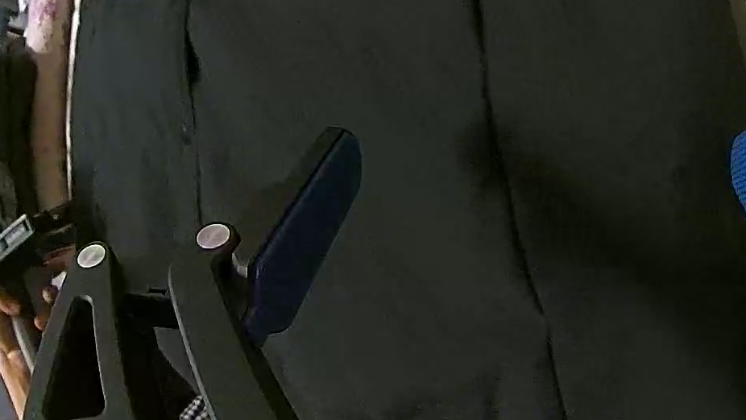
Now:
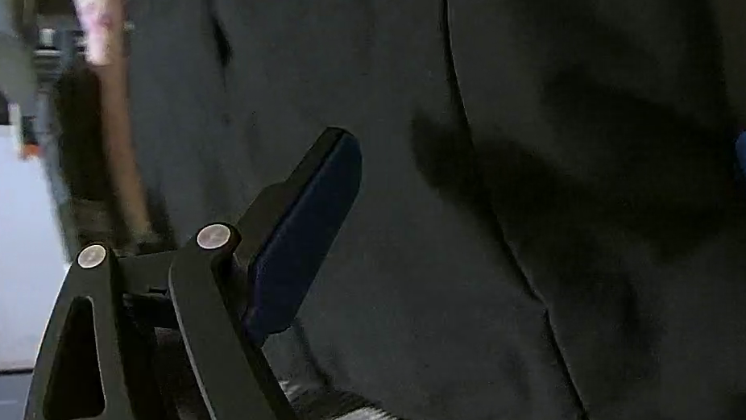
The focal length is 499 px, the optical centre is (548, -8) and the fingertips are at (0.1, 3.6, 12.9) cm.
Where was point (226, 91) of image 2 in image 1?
[192, 108]
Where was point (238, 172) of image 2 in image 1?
[194, 183]
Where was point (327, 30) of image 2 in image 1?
[320, 72]
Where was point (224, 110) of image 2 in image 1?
[184, 126]
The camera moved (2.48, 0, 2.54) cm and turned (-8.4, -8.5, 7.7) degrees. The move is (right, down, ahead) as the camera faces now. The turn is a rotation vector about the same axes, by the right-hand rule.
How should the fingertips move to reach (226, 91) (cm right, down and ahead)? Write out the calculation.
Match in image 1: (192, 108)
Lens distortion: too large to triangulate
Depth by eye: about 25.2 cm
Right of the camera: about -19.4 cm
Down from the camera: about 6.0 cm
From the fingertips = (right, down, depth) - fingertips = (-19.4, 6.0, 25.2) - (0.1, 3.6, 12.9) = (-19.5, 2.4, 12.3) cm
If I closed now, would that point be between the fingertips? no
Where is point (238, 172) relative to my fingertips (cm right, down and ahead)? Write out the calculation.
Match in image 1: (194, 183)
Lens distortion: too large to triangulate
Depth by eye: about 24.2 cm
Right of the camera: about -18.5 cm
Down from the camera: about 10.7 cm
From the fingertips = (right, down, depth) - fingertips = (-18.5, 10.7, 24.2) - (0.1, 3.6, 12.9) = (-18.6, 7.1, 11.3) cm
If I closed now, would that point be between the fingertips? no
